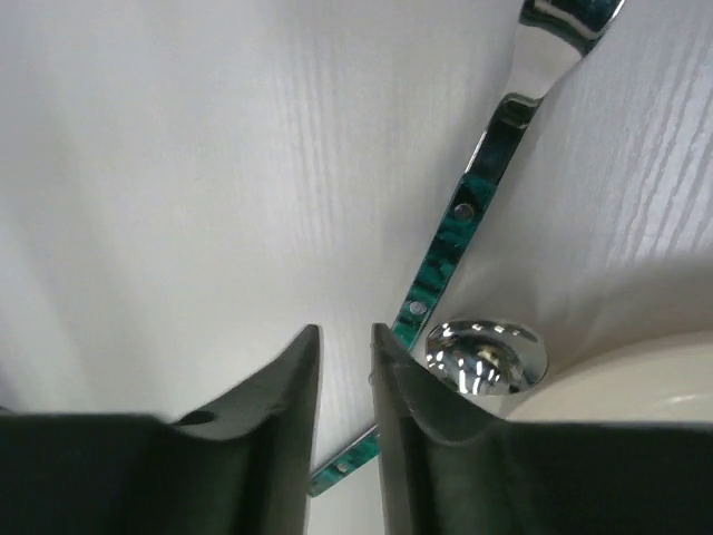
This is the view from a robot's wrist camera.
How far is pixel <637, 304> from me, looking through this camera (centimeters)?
~14.6 centimeters
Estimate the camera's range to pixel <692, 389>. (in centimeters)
~15.1 centimeters
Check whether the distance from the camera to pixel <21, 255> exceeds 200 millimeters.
yes
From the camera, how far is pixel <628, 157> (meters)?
~0.127 meters
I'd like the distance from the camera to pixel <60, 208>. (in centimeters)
~25.5 centimeters
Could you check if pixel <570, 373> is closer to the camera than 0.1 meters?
no
